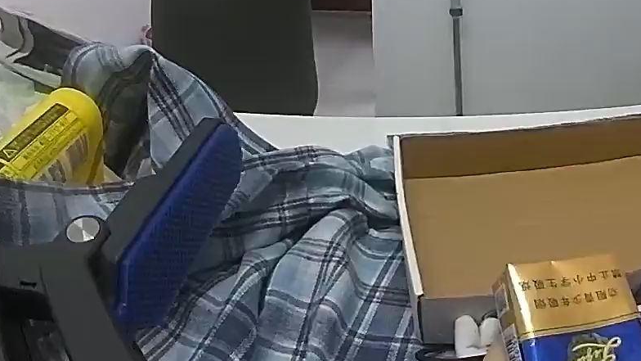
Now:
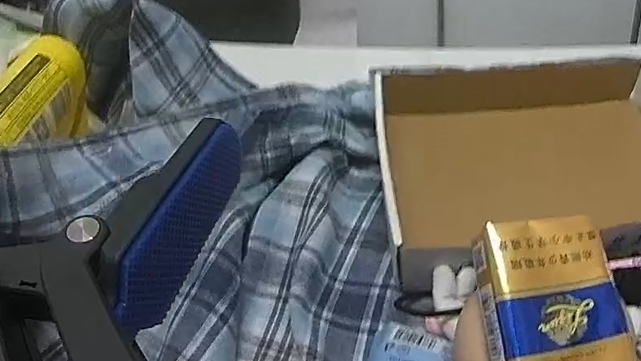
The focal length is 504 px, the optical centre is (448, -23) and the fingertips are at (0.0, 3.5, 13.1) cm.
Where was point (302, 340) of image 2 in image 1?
out of view
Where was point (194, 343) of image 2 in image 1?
out of view
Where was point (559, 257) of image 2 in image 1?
[584, 296]
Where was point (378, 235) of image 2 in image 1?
[398, 292]
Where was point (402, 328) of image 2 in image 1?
out of view
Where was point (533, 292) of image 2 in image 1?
[558, 331]
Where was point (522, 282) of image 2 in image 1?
[547, 321]
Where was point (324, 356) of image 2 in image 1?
out of view
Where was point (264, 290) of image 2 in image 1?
[281, 344]
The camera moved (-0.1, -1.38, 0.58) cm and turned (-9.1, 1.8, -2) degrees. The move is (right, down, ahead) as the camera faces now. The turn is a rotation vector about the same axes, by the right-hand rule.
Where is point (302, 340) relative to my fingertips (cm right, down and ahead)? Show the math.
In image 1: out of view, so can't triangulate
Depth ≈ 18.1 cm
Right of the camera ≈ -6.7 cm
Down from the camera ≈ 16.8 cm
From the fingertips = (right, down, depth) - fingertips = (-6.7, 16.8, 18.1) - (0.0, 3.5, 13.1) = (-6.7, 13.3, 5.0) cm
Would closing now pinch that exact spot? no
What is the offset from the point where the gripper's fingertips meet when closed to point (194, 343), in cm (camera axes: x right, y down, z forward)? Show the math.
In image 1: out of view, so can't triangulate
Depth ≈ 16.2 cm
Right of the camera ≈ -11.6 cm
Down from the camera ≈ 16.7 cm
From the fingertips = (right, down, depth) - fingertips = (-11.6, 16.7, 16.2) - (0.0, 3.5, 13.1) = (-11.6, 13.2, 3.1) cm
Would closing now pinch that exact spot? no
